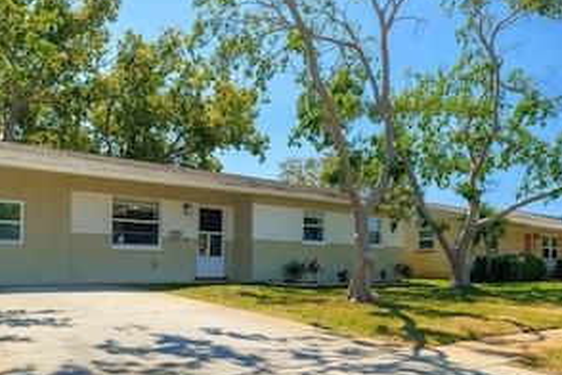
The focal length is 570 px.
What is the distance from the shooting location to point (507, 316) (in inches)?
429

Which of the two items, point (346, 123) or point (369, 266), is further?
point (346, 123)

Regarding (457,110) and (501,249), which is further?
(501,249)

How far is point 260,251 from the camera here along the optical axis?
19.2 metres

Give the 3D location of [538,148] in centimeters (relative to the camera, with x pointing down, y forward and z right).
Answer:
(-126, 1822, 846)

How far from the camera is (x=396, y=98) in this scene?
1880 centimetres

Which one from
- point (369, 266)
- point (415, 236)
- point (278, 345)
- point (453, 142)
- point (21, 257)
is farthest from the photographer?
point (415, 236)

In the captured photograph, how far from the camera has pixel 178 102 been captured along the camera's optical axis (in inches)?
1235

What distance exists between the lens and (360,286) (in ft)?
42.9

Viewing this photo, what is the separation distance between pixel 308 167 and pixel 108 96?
82.7 feet

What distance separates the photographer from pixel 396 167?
641 inches

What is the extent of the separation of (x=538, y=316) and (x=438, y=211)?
1434 cm

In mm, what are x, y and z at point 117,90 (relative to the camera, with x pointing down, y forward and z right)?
(-4684, 30374, -8070)

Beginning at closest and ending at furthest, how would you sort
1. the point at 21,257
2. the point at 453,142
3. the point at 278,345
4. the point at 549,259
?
the point at 278,345 < the point at 21,257 < the point at 453,142 < the point at 549,259

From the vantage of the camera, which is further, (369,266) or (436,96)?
(436,96)

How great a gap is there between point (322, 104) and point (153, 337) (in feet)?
29.0

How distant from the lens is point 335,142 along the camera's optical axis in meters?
13.8

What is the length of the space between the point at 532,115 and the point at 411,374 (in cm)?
1399

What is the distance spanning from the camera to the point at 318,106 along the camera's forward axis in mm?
15563

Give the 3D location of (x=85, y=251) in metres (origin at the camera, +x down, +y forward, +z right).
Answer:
(1.87, 16.49, -5.45)

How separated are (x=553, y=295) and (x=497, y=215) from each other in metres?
3.30

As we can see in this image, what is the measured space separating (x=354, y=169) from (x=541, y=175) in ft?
22.6

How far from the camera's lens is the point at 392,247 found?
23.5 meters
